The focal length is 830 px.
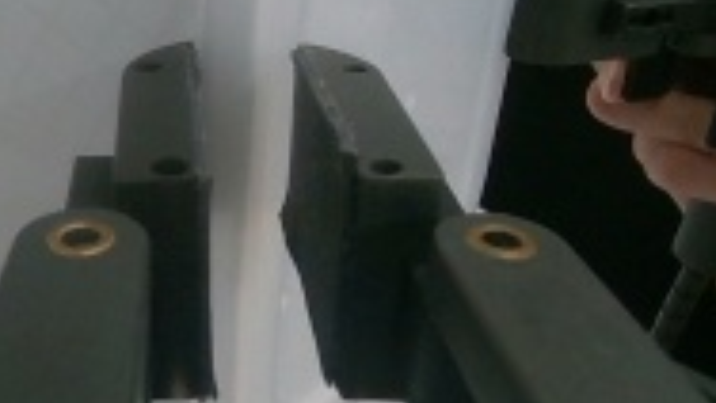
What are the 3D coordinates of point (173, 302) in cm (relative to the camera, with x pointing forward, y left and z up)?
(8.3, 1.9, -1.0)

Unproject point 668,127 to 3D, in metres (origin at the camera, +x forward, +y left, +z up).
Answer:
(0.257, -0.086, 0.022)

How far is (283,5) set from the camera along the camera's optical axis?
11.9 centimetres

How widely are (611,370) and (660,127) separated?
8.25 inches

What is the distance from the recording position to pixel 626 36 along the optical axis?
0.647 ft

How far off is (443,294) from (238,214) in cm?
5.4

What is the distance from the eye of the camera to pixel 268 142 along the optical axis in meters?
0.122

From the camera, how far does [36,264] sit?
6.8 cm

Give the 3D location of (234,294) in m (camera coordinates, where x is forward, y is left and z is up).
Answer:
(0.124, 0.019, -0.014)

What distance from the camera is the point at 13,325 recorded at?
0.061 meters

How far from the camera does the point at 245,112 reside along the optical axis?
11.9 centimetres

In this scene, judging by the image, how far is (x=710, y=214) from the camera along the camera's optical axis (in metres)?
0.279

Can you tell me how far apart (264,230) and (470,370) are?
6.2 centimetres

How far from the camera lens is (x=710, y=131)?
0.231 m

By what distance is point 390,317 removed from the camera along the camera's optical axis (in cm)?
8.9

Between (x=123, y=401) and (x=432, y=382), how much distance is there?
1.42 inches

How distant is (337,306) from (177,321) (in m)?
0.017
